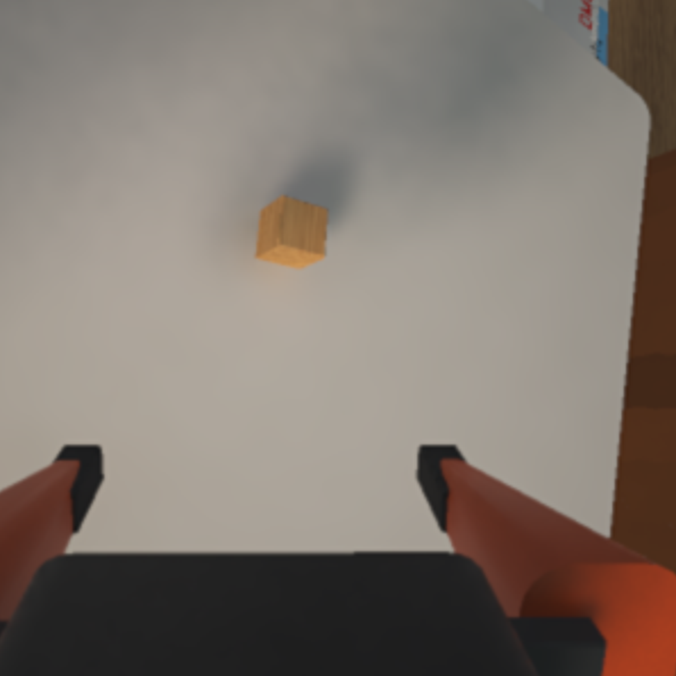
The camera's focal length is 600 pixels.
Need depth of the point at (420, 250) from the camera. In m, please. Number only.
0.318
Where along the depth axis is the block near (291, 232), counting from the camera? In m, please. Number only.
0.248
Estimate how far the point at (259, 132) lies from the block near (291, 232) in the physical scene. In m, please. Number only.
0.060
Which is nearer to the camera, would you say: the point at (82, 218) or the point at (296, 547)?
point at (82, 218)
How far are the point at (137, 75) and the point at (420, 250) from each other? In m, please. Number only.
0.163
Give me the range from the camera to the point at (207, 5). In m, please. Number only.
0.264
